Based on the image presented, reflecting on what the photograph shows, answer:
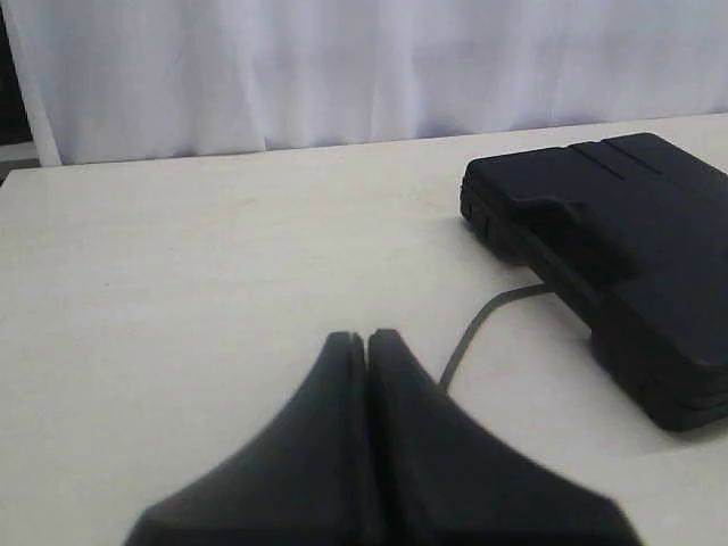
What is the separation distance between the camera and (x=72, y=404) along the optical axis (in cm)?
35.2

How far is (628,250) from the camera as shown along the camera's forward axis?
38.2 cm

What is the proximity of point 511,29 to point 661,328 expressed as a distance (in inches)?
18.05

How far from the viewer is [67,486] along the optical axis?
12.00 inches

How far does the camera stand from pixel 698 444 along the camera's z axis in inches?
13.11

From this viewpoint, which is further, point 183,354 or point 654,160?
point 654,160

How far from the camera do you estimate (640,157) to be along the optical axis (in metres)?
0.50

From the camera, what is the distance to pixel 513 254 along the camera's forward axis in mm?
485

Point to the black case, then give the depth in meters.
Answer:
(620,250), 0.384 meters

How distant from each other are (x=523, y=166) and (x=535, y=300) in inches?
4.78

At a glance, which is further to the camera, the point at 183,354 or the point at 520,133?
the point at 520,133

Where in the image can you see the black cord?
(468, 336)

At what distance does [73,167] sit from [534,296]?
1.696ft

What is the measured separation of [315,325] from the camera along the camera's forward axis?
0.42m

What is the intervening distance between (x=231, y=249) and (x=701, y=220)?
14.76 inches

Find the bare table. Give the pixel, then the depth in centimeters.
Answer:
[204, 297], 44.3 centimeters

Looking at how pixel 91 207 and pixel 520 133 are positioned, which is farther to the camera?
pixel 520 133

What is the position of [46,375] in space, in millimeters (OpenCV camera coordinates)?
(-208, 84, 372)

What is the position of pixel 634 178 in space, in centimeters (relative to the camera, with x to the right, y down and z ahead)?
(22.4, -5.7, 46.5)

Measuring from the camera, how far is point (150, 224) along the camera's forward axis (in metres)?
0.54
